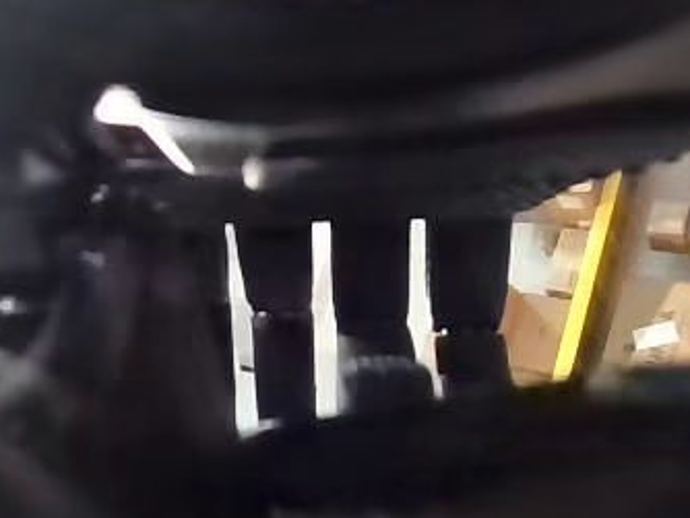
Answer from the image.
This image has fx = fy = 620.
- 3D distance between the spot at pixel 69,318 and the housing @ 589,500: 5.3 centimeters
- the housing @ 589,500 camera range: 6.1 centimeters
- dist the spot at pixel 220,341 to the spot at pixel 52,128: 5.4 centimeters
- range to the spot at pixel 220,13: 5.0 centimeters
